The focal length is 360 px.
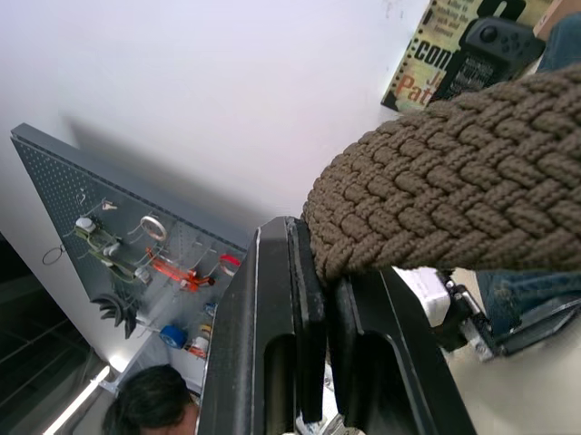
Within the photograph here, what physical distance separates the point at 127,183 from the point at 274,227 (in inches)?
43.35

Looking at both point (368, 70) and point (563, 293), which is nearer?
point (563, 293)

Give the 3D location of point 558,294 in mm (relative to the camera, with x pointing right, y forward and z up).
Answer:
(202, 266, -62)

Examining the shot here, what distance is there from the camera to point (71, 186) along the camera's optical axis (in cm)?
112.7

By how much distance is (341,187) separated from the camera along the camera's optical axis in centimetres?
7.2

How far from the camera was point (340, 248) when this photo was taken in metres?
0.065

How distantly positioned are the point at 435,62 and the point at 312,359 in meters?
0.647

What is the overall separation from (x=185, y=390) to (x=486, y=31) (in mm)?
1012

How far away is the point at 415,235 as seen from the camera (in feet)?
0.199

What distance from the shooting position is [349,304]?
0.062 m

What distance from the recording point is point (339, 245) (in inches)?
2.59

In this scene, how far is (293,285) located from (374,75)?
702mm

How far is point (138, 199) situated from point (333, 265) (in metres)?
1.088

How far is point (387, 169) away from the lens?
6.6 cm

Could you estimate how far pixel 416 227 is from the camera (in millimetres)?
60

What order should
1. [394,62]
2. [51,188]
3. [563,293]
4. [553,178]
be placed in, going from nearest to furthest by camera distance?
[553,178]
[563,293]
[394,62]
[51,188]

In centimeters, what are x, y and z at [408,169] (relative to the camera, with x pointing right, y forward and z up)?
(2.1, 6.5, 0.8)

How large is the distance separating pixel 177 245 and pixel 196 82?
525 millimetres

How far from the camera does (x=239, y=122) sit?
0.887 meters

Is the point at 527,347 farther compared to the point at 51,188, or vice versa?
the point at 51,188

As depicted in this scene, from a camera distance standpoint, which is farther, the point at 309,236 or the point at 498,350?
the point at 498,350

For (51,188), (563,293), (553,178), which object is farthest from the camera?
(51,188)

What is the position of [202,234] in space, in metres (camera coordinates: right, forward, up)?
(-0.262, 1.052, -0.065)
